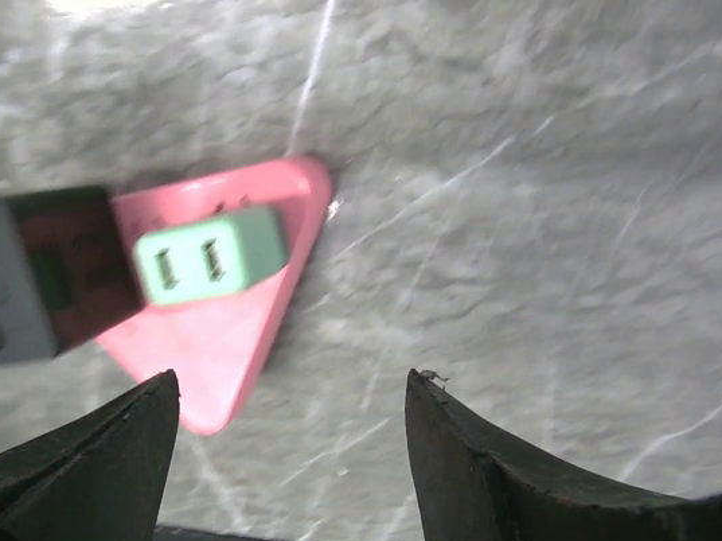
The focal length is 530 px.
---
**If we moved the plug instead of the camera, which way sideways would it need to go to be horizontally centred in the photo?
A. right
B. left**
A

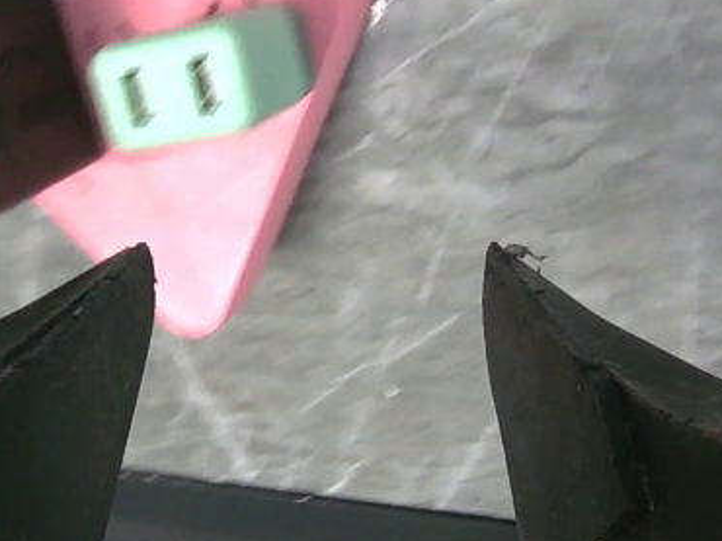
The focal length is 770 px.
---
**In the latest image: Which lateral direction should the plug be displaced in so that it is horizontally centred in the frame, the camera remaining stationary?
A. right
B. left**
A

